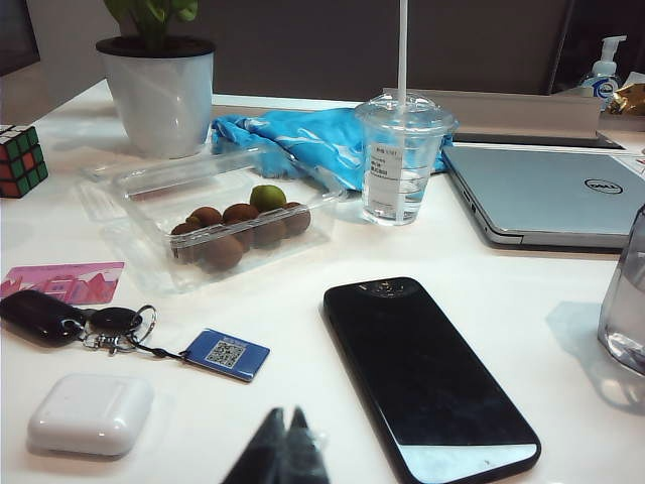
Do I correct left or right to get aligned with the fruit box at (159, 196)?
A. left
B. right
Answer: A
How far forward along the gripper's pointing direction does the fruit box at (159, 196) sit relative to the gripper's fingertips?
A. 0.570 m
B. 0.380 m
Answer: B
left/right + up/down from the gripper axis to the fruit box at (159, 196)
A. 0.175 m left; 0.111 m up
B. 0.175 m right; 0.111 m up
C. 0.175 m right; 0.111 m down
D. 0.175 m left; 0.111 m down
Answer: D
